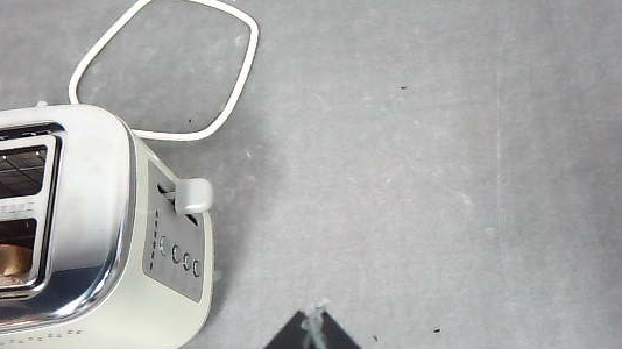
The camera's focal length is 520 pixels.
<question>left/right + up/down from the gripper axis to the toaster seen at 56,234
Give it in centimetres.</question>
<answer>It's 16.3 centimetres left and 5.4 centimetres down in the gripper's frame.</answer>
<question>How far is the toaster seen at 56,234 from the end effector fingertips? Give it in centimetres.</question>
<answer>25.3 centimetres in a straight line.</answer>
